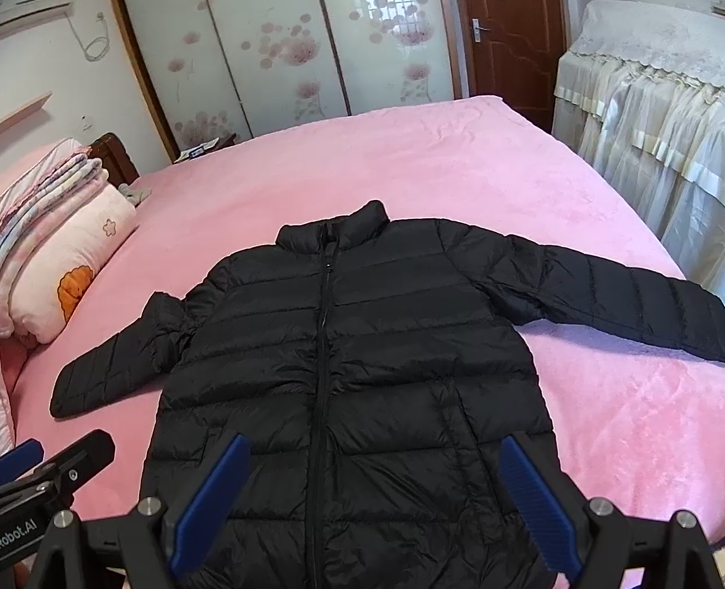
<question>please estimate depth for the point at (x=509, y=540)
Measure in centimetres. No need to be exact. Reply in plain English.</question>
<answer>Relative to the camera, the point at (x=509, y=540) sits at a depth of 22 cm.</answer>
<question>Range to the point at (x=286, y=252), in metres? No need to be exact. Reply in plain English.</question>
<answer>The depth of the point at (x=286, y=252) is 0.61 m.</answer>
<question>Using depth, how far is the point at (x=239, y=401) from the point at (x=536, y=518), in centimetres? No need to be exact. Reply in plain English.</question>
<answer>The Euclidean distance from the point at (x=239, y=401) to the point at (x=536, y=518) measures 38 cm.</answer>
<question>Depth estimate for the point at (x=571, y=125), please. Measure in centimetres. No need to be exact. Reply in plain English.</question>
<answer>Along the camera's viewing axis, the point at (x=571, y=125) is 145 cm out.</answer>
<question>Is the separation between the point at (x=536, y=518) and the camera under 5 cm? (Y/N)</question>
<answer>N</answer>
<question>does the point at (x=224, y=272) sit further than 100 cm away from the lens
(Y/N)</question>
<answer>N</answer>
